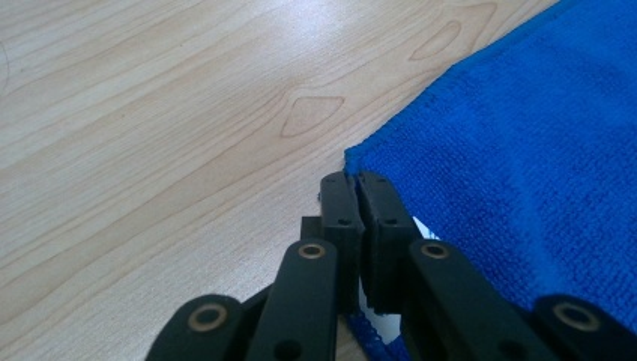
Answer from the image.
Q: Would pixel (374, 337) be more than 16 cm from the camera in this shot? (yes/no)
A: No
